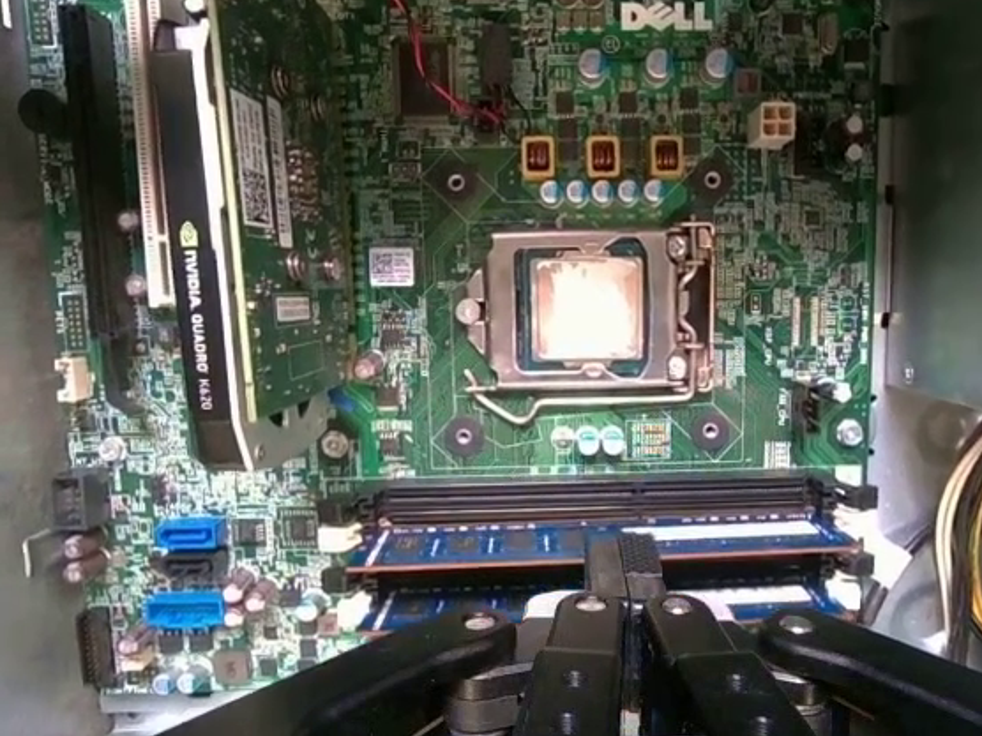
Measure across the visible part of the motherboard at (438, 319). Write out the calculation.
Physical span ≈ 24.3 cm
Edges: (57, 319), (869, 319)
Span in pixels = 869 − 57 = 812 px
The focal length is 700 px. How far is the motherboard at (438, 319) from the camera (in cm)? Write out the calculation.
Depth = focal length × physical span ÷ span in pixels = 700 × 24.3 ÷ 812 = 20.9 cm
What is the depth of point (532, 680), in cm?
9.5
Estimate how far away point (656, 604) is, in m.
0.126
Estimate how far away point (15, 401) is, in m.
0.190
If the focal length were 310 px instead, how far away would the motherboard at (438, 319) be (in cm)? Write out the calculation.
Depth = focal length × physical span ÷ span in pixels = 310 × 24.3 ÷ 812 = 9.3 cm
